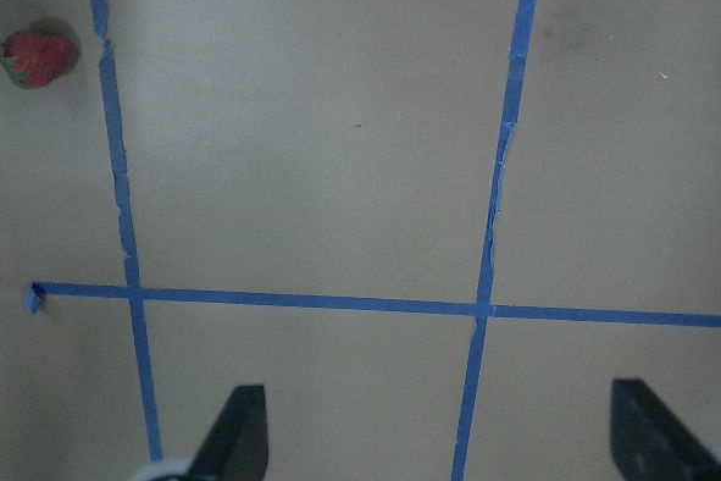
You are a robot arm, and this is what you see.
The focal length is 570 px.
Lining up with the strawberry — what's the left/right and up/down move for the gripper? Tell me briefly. Approximately 21.2 cm left and 11.5 cm up.
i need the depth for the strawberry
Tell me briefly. Its depth is about 31.5 cm.
